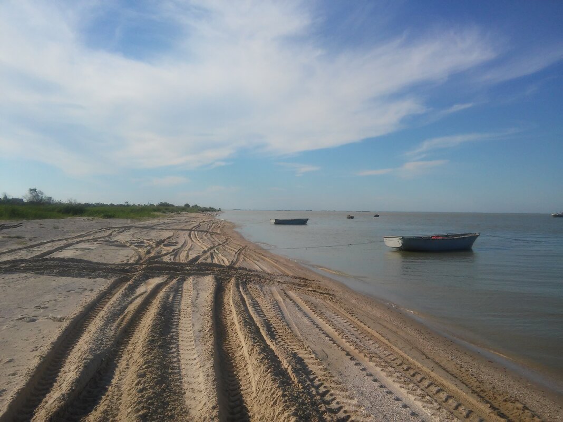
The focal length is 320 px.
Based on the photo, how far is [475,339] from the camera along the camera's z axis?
6.98 m

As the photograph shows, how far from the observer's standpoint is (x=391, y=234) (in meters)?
39.0

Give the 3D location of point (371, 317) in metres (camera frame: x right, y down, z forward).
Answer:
(2.15, 2.56, 7.65)

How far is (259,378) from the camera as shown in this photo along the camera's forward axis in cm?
391

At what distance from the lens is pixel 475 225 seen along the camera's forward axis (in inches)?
2576

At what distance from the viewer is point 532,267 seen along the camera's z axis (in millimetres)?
16016

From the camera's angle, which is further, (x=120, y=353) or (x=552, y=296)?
(x=552, y=296)

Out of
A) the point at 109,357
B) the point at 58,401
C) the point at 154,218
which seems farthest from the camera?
the point at 154,218

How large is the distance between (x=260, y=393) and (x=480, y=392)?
10.4 ft

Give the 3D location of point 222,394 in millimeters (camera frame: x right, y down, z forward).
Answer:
(-651, 2030, 3543)

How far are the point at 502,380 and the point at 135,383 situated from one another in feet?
17.6

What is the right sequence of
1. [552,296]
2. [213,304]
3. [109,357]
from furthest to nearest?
[552,296] → [213,304] → [109,357]

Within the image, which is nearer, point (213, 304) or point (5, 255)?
point (213, 304)

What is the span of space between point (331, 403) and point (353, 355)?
5.11ft

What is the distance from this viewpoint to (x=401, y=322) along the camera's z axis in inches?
300

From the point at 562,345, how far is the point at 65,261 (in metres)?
13.2

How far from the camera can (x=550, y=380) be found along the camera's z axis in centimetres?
529

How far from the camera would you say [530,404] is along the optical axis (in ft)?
14.4

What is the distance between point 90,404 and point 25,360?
55.0 inches

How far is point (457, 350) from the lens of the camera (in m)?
6.21

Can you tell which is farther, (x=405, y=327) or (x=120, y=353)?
(x=405, y=327)

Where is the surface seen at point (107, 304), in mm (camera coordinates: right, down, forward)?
(-3431, 1848, 6305)

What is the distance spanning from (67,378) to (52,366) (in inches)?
16.9
